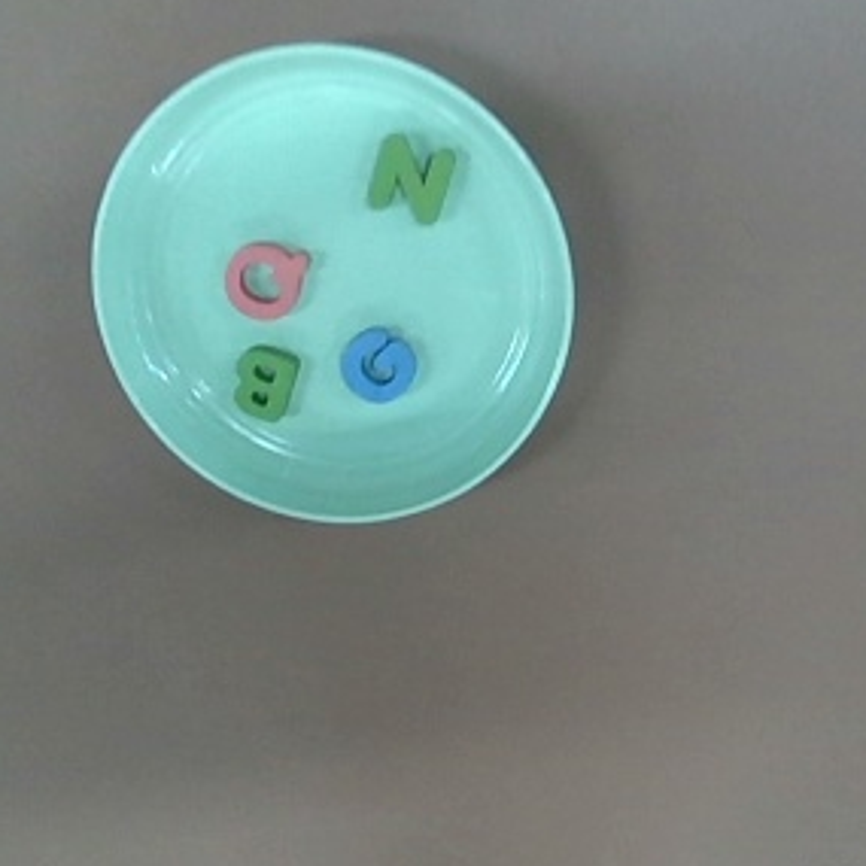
Measure the width of the round shallow pale green plate @ (x=332, y=274) from the image. [mm] Roughly is fine.
Answer:
196 mm
How far back from the lens is the round shallow pale green plate @ (x=332, y=274), in mm? Roughly is fine.
Answer:
499 mm
